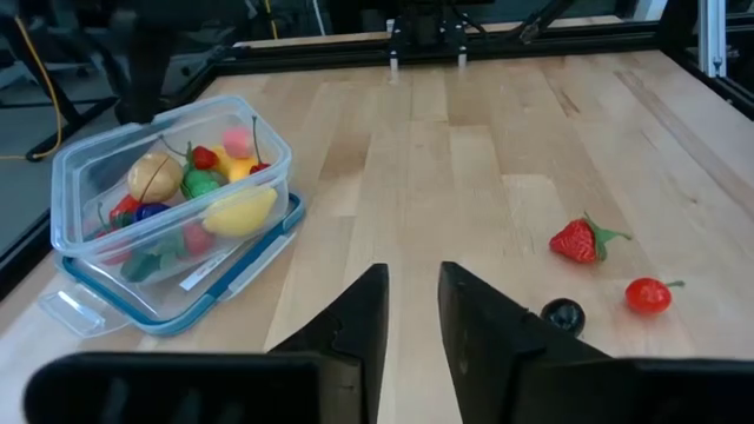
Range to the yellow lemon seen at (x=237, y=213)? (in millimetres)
Approximately 296 mm
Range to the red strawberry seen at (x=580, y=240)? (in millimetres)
Approximately 279 mm
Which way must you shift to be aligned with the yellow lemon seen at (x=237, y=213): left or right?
Left
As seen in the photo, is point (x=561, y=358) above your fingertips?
No
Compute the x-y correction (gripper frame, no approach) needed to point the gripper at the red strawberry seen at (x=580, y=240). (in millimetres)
136 mm to the right, 57 mm down
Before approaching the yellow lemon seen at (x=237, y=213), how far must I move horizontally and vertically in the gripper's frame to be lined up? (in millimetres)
122 mm to the left, 44 mm down
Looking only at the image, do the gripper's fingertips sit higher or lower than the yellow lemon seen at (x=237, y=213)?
Lower
